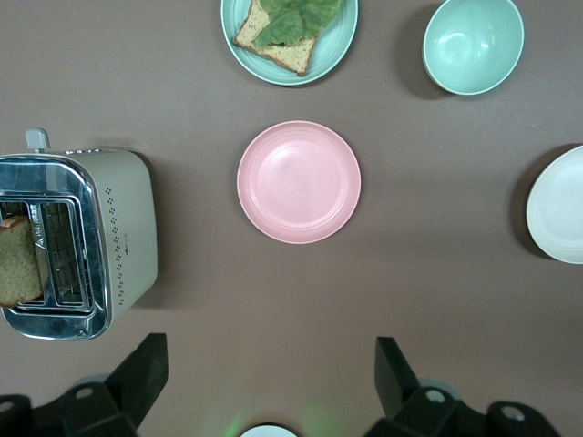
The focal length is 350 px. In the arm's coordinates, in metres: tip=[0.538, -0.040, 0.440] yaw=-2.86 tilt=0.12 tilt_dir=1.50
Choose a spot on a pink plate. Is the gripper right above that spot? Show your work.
Pink plate: at (298, 177)
Where the gripper would land: (299, 206)
Error right in the image ~ 0.000 m
Error up in the image ~ 0.049 m
Image right, in the arm's axes = (cos(yaw), sin(yaw)) = (cos(-2.86), sin(-2.86)) = (-0.961, -0.278)
Image up, in the arm's axes = (-sin(yaw), cos(yaw)) = (0.278, -0.961)
Move = error right * image right + error up * image up = 0.000 * (-0.961, -0.278) + 0.049 * (0.278, -0.961) = (0.014, -0.047) m
Goal = tip + move = (0.538, -0.040) + (0.014, -0.047) = (0.552, -0.087) m
Length of the move = sqrt(0.014**2 + (-0.047)**2) = 0.049 m
Lined up (within 0.02 m)? 0.049 >= 0.02, so no
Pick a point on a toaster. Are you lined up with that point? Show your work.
Toaster: at (86, 200)
Where the gripper would land: (299, 206)
Error right in the image ~ -0.254 m
Error up in the image ~ 0.039 m
Image right, in the arm's axes = (cos(yaw), sin(yaw)) = (cos(-2.86), sin(-2.86)) = (-0.961, -0.278)
Image up, in the arm's axes = (-sin(yaw), cos(yaw)) = (0.278, -0.961)
Move = error right * image right + error up * image up = -0.254 * (-0.961, -0.278) + 0.039 * (0.278, -0.961) = (0.255, 0.033) m
Goal = tip + move = (0.538, -0.040) + (0.255, 0.033) = (0.793, -0.007) m
Length of the move = sqrt(0.255**2 + 0.033**2) = 0.257 m
Lined up (within 0.02 m)? 0.257 >= 0.02, so no
